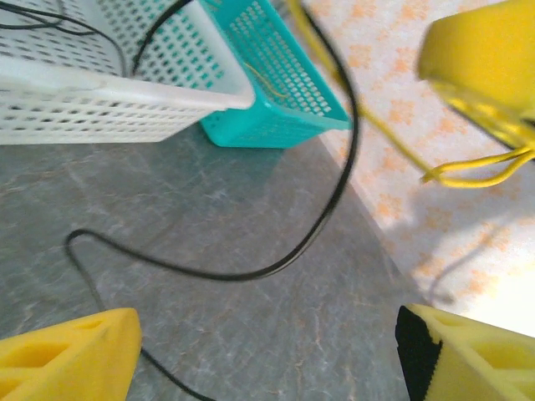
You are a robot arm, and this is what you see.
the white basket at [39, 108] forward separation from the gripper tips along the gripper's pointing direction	0.121 meters
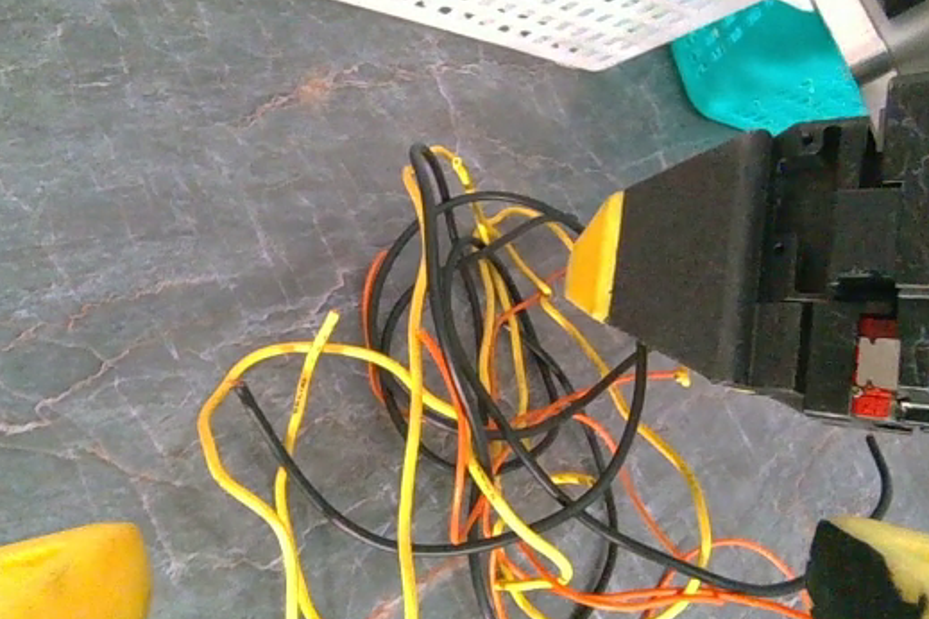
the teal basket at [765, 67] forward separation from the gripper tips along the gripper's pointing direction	0.305 meters
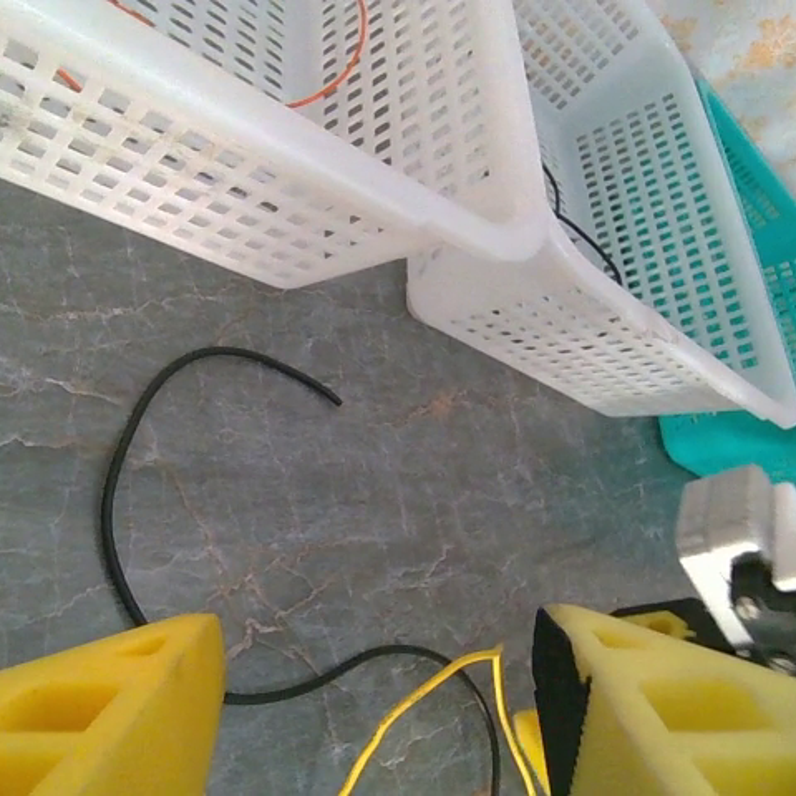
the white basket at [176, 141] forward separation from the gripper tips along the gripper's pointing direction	0.111 meters
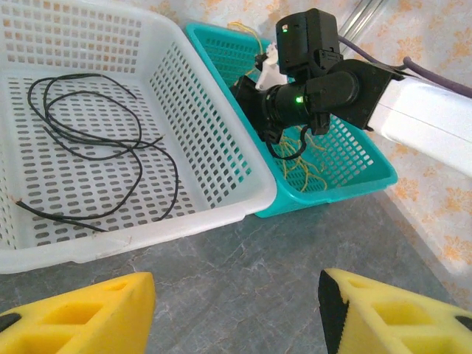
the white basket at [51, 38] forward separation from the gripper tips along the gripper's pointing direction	0.345 meters
